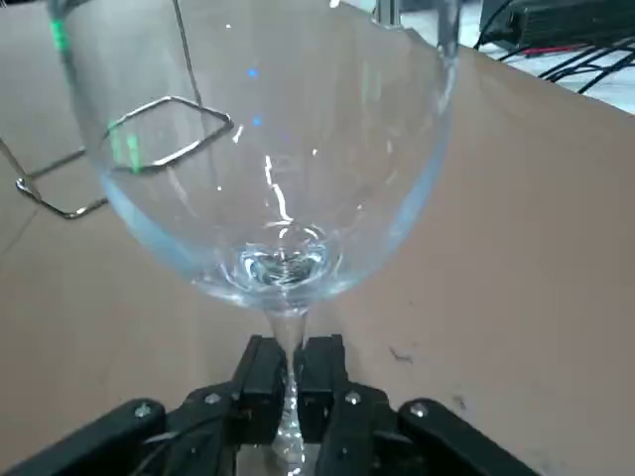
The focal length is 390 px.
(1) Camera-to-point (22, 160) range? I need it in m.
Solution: 0.424
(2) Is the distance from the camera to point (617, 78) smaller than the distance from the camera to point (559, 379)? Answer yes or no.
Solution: No.
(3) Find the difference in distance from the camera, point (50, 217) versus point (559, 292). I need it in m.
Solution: 0.109
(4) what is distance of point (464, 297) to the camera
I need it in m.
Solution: 0.230
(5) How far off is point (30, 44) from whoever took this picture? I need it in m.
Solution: 0.888
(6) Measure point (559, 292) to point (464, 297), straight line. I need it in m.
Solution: 0.055
